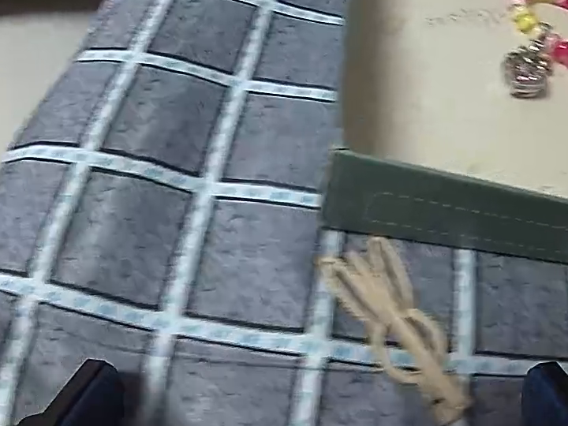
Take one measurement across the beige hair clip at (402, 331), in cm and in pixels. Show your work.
Actual span ~ 1.8 cm
Edges: (370, 350), (429, 316)
Apparent span = sqrt((429 - 370)**2 + (350 - 316)**2) = 68 px
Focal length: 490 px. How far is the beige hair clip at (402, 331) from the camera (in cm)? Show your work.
Depth = focal length * actual span / apparent span = 490 * 1.8 / 68 = 13.0 cm
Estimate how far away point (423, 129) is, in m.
0.154
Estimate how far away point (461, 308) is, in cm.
12.9
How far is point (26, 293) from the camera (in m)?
0.114
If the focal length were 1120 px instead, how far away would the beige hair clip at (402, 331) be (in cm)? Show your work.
Depth = focal length * actual span / apparent span = 1120 * 1.8 / 68 = 29.6 cm
